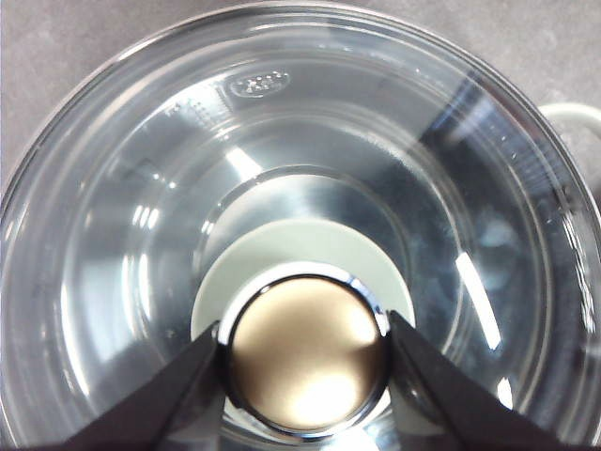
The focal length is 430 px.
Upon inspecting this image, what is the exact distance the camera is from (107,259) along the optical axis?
0.701 ft

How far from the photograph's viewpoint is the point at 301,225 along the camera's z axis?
139 millimetres

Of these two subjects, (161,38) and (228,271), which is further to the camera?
(161,38)

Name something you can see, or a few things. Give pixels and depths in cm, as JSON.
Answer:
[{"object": "lid knob", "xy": [309, 375], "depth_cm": 10.3}]

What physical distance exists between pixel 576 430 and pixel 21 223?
0.774 ft

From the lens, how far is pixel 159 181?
0.718 ft

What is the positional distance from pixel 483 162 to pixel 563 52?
0.569 ft

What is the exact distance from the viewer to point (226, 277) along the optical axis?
13.8 cm

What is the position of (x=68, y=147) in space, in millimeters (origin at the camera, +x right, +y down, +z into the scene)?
(-98, -31, 171)

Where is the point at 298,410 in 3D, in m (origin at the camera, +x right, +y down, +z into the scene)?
(-0.003, 0.042, 0.098)

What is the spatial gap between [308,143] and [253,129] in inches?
1.39

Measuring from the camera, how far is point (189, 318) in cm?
26.0

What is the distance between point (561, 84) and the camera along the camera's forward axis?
1.000 feet

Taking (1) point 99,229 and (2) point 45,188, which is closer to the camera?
(2) point 45,188

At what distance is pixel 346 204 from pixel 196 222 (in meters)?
0.094

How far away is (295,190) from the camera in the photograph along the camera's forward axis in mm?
273

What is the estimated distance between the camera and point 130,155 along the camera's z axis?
19.3 centimetres
